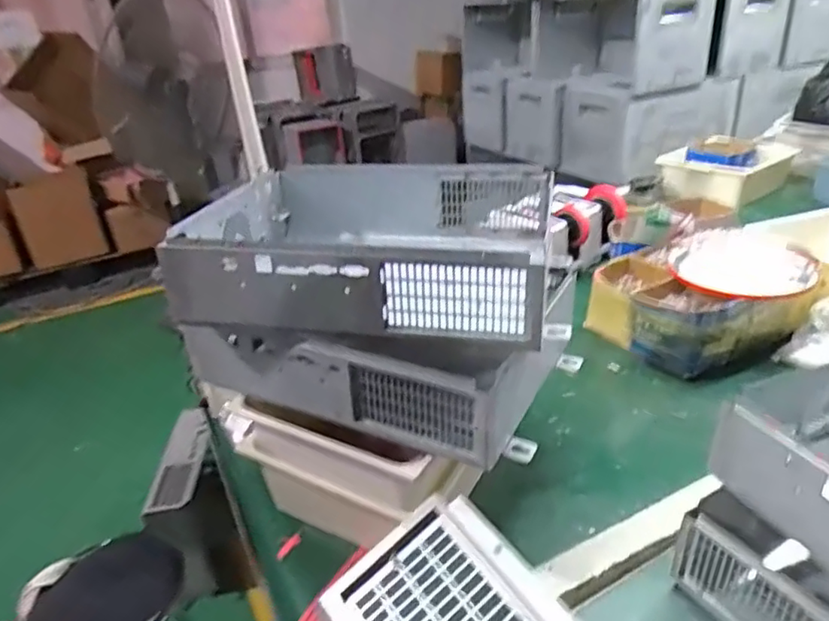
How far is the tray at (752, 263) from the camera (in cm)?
112.7
